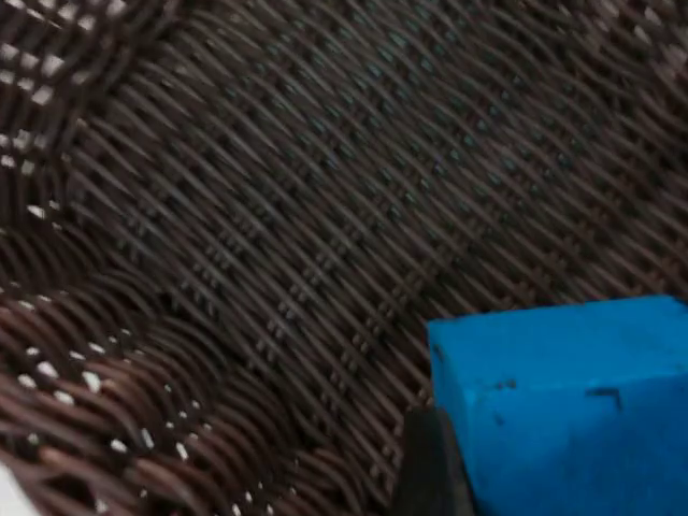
How far does the camera sit from the blue cube located at [570, 403]?
A. 3.7 in
B. 2.0 in
=> A.
What depth would a depth sensor at the camera report for the point at [289, 484]?
A. 4.1 in
B. 2.8 in
C. 6.0 in
D. 8.8 in
=> C.
So how far is the blue cube located at [570, 403] from the point at [396, 97]?
A. 4.3 in
B. 1.1 in
C. 2.8 in
D. 1.8 in
=> A.
